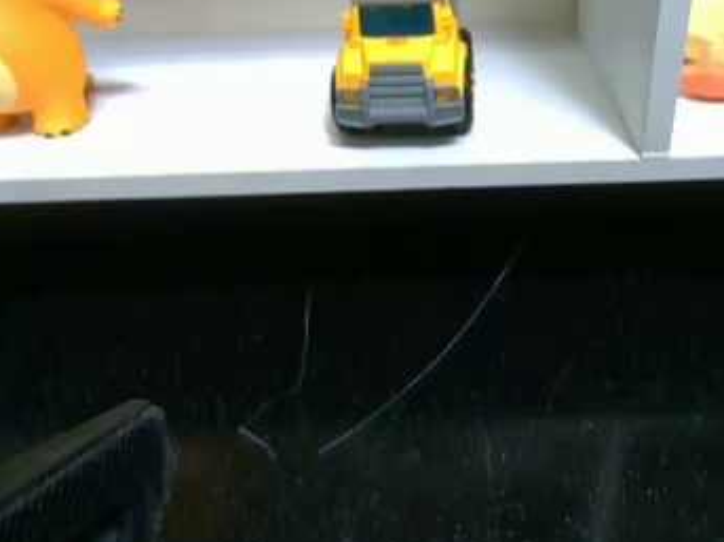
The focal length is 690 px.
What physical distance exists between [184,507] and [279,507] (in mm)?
38

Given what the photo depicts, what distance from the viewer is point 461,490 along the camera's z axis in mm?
272

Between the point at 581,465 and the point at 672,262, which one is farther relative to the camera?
the point at 672,262

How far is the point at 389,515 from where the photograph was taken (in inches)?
10.55

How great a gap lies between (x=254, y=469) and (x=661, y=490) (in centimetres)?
16.6

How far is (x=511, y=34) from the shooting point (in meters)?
0.424

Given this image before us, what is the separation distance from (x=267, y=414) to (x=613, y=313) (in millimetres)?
181

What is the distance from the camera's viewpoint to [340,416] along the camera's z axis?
1.024 feet

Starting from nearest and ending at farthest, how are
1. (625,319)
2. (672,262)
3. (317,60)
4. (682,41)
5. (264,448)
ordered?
1. (682,41)
2. (264,448)
3. (625,319)
4. (672,262)
5. (317,60)

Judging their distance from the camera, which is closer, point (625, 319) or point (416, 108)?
point (416, 108)

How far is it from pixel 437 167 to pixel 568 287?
123mm

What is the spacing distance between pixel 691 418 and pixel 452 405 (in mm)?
105

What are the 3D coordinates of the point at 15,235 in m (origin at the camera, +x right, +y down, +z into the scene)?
(-0.217, -0.024, 0.467)

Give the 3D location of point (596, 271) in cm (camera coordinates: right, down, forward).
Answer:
(13.4, 0.0, 37.8)

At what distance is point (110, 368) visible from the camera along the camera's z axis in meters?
0.355

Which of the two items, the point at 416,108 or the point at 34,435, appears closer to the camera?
the point at 416,108

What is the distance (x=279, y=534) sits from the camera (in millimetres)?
268

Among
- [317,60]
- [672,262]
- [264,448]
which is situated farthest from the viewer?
[317,60]

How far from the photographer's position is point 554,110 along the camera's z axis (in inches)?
12.78

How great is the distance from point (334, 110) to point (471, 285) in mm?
135

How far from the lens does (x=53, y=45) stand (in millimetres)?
331

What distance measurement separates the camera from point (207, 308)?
0.385 meters

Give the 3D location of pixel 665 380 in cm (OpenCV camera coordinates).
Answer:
(14.2, 5.1, 30.4)
